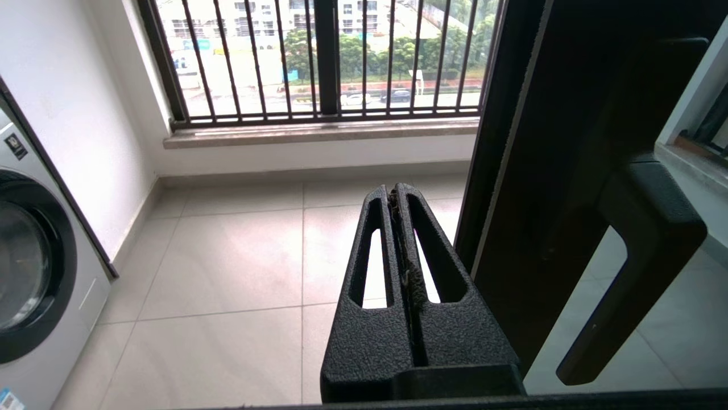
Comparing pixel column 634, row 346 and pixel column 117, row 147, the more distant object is pixel column 117, row 147.
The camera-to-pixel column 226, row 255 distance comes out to 160 cm.
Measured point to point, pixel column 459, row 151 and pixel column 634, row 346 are 119 cm apart.
